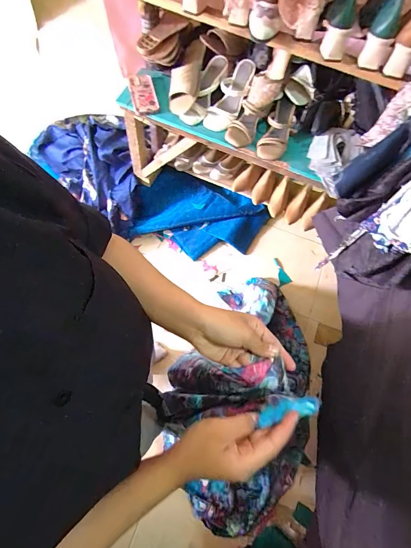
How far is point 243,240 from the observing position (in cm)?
146.4

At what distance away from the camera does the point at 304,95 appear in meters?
0.898

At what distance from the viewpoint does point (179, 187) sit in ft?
4.777

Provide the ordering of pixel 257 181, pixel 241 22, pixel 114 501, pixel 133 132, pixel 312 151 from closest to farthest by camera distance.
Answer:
pixel 114 501 < pixel 241 22 < pixel 312 151 < pixel 133 132 < pixel 257 181

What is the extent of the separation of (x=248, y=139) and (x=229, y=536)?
4.574 feet

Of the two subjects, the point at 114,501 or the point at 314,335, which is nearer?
the point at 114,501

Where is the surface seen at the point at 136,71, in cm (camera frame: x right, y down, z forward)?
(-24.8, -72.8, 103.3)

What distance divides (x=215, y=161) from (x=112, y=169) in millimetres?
500

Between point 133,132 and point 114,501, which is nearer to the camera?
point 114,501

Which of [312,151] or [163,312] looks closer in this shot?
[163,312]

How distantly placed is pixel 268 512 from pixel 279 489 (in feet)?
0.286

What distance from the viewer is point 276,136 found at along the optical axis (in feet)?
2.911

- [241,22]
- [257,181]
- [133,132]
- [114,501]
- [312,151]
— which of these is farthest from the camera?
[257,181]

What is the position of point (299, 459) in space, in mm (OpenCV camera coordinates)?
(378, 751, 1161)

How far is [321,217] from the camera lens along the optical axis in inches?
40.85

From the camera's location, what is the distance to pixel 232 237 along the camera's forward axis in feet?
4.827

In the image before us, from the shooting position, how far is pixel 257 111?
87.2 centimetres

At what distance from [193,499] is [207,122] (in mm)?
1358

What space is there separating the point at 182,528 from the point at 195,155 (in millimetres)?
1513

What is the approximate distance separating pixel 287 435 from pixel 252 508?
3.533 ft

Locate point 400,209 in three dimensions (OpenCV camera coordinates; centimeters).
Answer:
(41.0, -13.5, 60.5)

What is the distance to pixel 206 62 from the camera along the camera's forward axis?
93.8 cm

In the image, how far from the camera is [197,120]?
3.108 feet
